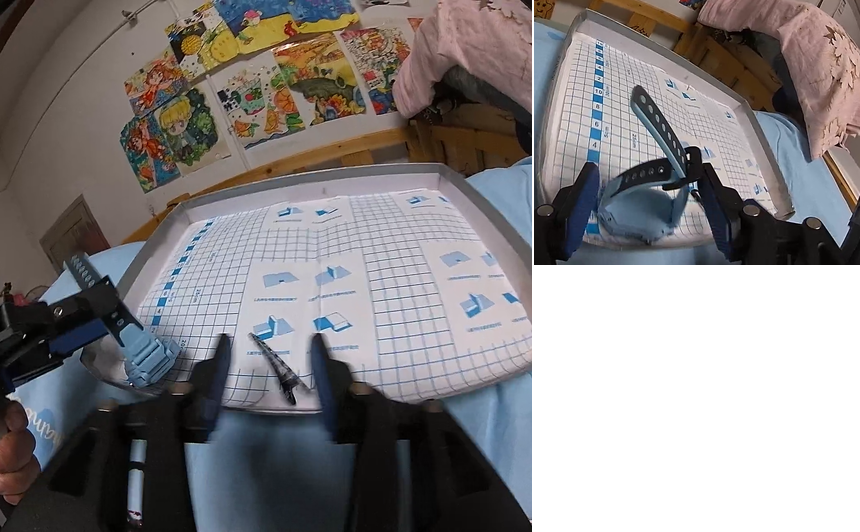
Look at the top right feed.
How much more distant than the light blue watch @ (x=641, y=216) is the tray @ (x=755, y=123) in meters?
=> Taking the light blue watch @ (x=641, y=216) as the reference, the tray @ (x=755, y=123) is farther away by 0.277 meters.
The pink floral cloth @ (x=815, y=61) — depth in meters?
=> Along the camera's viewing axis, the pink floral cloth @ (x=815, y=61) is 0.520 meters out.
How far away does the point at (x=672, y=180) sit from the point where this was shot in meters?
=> From the viewpoint of this photo, the point at (x=672, y=180) is 0.103 meters away.
